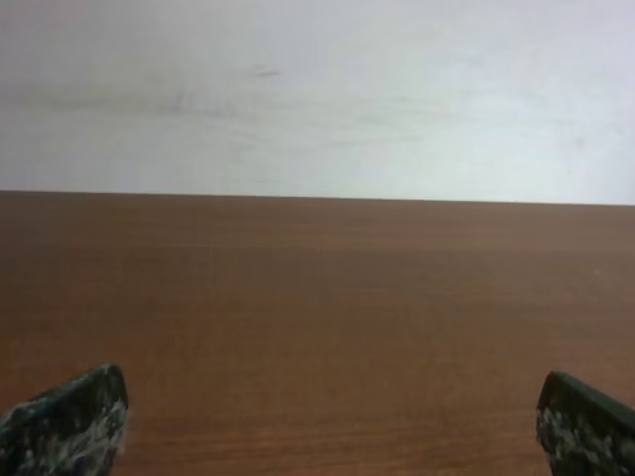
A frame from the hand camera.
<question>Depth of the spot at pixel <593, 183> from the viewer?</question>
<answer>63 cm</answer>
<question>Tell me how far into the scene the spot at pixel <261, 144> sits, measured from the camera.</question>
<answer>60 cm</answer>
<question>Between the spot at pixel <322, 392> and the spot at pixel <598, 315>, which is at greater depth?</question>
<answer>The spot at pixel <598, 315></answer>
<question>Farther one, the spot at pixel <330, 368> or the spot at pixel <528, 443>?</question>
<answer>The spot at pixel <330, 368></answer>
